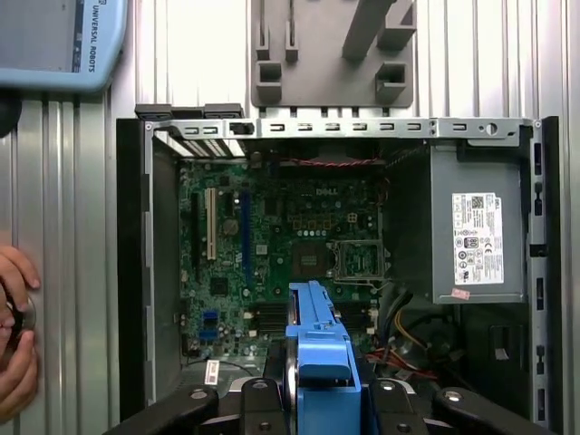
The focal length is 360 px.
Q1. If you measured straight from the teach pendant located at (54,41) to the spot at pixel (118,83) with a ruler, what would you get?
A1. Measured point to point, the teach pendant located at (54,41) and the spot at pixel (118,83) are 0.080 m apart.

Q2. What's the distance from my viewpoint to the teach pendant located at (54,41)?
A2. The distance from the camera to the teach pendant located at (54,41) is 0.424 m.

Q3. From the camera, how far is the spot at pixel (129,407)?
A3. Looking through the camera, the spot at pixel (129,407) is about 0.280 m away.

